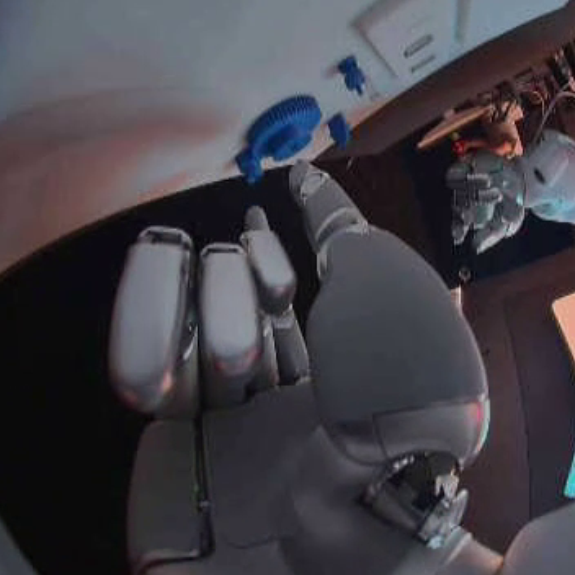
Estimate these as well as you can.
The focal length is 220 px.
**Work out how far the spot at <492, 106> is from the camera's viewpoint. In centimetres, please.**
It's 73.0 centimetres away.

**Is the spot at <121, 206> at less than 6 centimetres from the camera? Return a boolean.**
false

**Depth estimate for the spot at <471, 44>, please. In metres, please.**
0.105 metres or so.

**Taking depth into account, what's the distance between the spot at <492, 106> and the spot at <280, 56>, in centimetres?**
About 155.8 centimetres.

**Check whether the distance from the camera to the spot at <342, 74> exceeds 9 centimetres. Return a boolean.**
true

